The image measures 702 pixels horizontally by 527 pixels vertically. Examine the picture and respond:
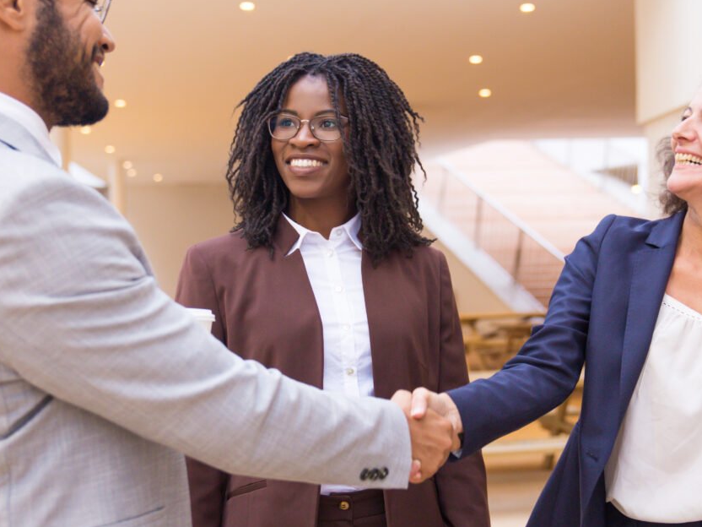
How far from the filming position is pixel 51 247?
3.72 feet

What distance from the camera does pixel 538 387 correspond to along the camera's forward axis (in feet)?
6.09

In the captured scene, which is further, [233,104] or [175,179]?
[175,179]

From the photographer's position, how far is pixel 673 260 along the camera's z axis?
72.4 inches

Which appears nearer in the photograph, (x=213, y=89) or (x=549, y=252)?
(x=213, y=89)

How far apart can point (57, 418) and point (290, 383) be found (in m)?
0.31

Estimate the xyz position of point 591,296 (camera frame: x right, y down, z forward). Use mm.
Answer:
(480, 66, 1870)

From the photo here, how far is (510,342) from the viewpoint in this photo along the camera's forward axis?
32.3 ft

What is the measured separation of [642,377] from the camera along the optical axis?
176 centimetres

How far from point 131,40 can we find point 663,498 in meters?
7.99

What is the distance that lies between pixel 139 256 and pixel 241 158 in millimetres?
831

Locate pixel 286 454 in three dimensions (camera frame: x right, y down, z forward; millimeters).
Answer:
(-87, 259, 1288)

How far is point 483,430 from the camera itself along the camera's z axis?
178 cm

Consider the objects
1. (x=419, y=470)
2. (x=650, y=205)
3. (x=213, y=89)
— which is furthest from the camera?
(x=213, y=89)

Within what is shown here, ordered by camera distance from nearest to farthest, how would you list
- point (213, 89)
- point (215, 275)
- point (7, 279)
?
point (7, 279) → point (215, 275) → point (213, 89)

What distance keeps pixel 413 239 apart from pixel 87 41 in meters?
0.84

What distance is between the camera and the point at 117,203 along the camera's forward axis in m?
18.4

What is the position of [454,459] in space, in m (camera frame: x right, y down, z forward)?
(0.20, 0.38, 1.82)

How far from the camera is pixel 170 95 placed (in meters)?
11.8

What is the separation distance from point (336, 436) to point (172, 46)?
8206mm

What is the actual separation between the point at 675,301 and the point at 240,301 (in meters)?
0.84

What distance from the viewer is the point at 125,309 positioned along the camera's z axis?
3.88 ft

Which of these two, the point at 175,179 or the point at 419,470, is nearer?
the point at 419,470
